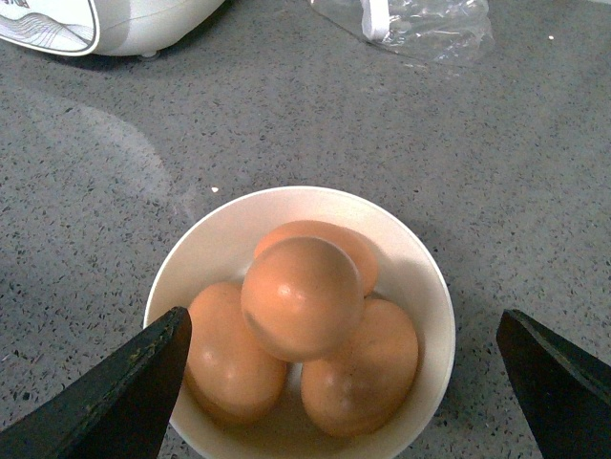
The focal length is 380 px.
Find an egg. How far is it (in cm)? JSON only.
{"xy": [302, 291], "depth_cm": 11.2}
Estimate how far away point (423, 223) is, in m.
0.22
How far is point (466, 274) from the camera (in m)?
0.21
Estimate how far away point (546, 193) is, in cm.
23.9
